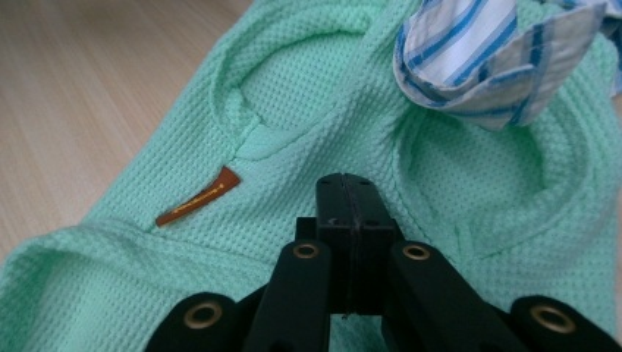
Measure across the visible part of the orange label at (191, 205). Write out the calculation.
Actual span ≈ 3.2 cm
Endpoints: (167, 224), (233, 173)
Span in the image = √((233 - 167)² + (224 - 173)²) = 83 px
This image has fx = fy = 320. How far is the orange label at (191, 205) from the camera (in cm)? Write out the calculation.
Distance from the camera = focal length × actual span / span in the image = 320 × 3.2 / 83 = 12.3 cm
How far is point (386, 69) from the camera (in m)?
0.109
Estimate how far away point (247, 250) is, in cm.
9.7
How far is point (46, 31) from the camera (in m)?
0.180
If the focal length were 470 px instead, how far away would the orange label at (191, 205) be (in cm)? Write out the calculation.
Distance from the camera = focal length × actual span / span in the image = 470 × 3.2 / 83 = 18.1 cm
